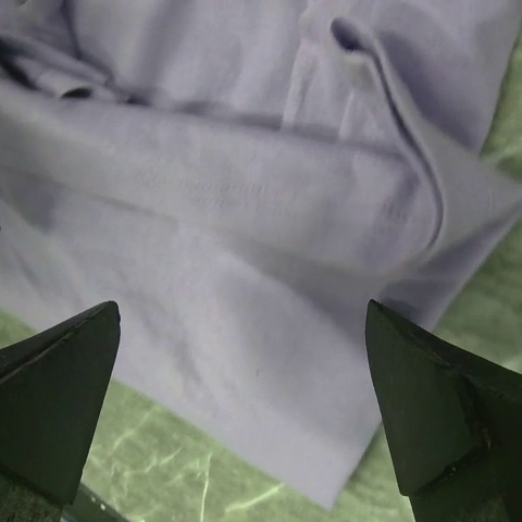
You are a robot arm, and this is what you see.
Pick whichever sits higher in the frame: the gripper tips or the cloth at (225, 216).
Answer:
the cloth at (225, 216)
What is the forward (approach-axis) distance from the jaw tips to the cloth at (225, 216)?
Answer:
3.4cm
